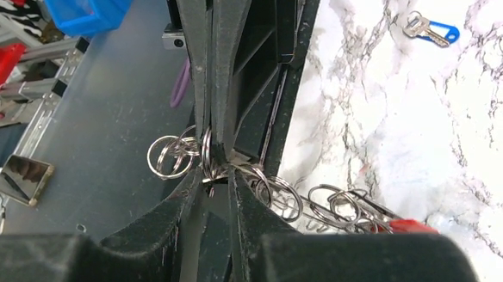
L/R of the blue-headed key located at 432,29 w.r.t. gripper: right
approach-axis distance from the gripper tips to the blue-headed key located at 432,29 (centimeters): 23.2
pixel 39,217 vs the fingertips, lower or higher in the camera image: lower
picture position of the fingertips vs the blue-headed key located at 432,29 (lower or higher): lower
